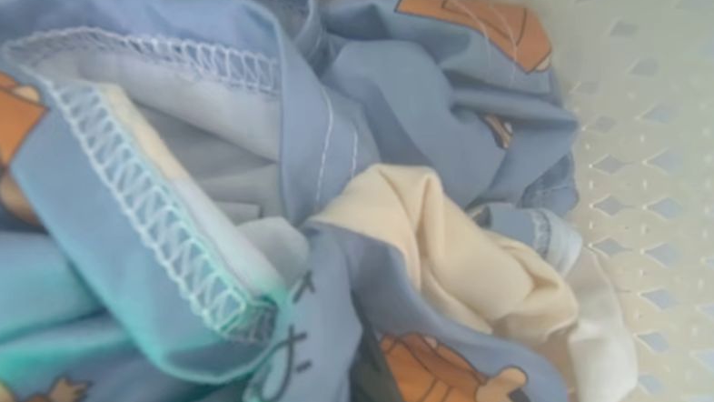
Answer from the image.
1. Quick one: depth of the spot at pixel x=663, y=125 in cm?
17.0
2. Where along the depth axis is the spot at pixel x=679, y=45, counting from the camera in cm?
16.0
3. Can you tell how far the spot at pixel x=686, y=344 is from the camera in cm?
18.1
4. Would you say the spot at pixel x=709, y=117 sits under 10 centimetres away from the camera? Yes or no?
No
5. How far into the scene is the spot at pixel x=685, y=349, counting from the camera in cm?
18.1
